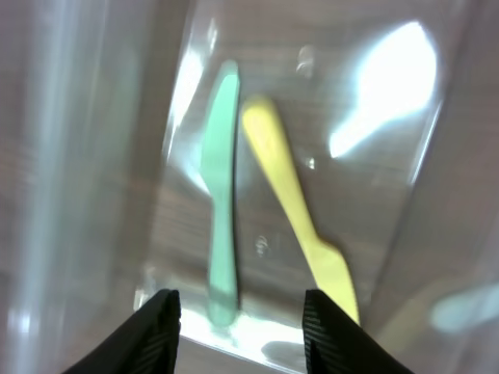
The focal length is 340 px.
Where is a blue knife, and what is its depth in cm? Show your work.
Location: (220, 187)
Opposite edges: (220, 79), (220, 328)
Size in pixels = 328 - 79 = 249 px
True size: about 17.7 cm
Distance from the camera = focal length * true size / size in pixels = 340 * 17.7 / 249 = 24.2 cm
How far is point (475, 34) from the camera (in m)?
0.189
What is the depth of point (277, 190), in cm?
22.1
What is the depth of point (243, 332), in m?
0.246
